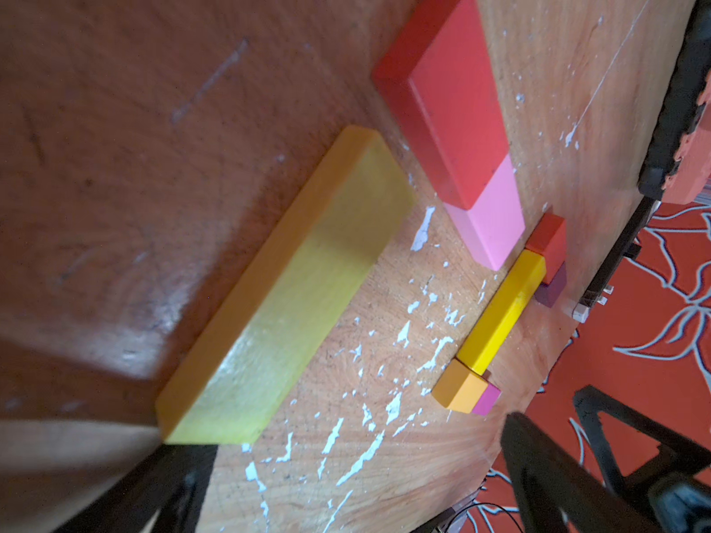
the long yellow block near [287, 295] in-plane fingertip correction (inches; positive means left and up) = (+0.7, +1.8)
